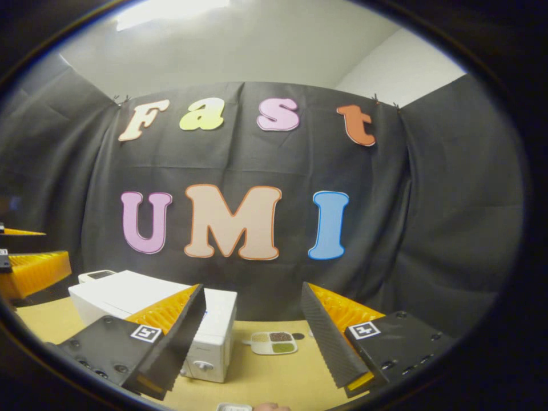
I want to know how far the spot at pixel x=380, y=281 is from the food tray at x=274, y=342. Tell me briefly. Straight line: 62.1 cm.
From the camera, how far is the food tray at x=274, y=342? Answer in a sentence. The camera is 50.6 cm from the food tray at x=274, y=342.
Tell me the distance from the viewpoint to the spot at pixel x=257, y=240. Tell me briefly. Estimated at 70.6 cm.
Camera distance of the square marker tag at x=364, y=329? Answer in a sentence. I'd say 6.3 cm.
Give the depth of the spot at pixel x=343, y=294 relative to the camera. Tell me briefly. Looks like 74.1 cm.
How far back from the lens is the spot at pixel x=380, y=281? Answer in a sentence. It's roughly 76.2 cm from the lens.
Please report the distance between the lens and the spot at pixel x=178, y=271. Tell me briefly. Roughly 66.1 cm from the viewpoint.
Which one's further back, the spot at pixel x=273, y=267 or the spot at pixel x=176, y=79? Answer in a sentence. The spot at pixel x=176, y=79 is further away.
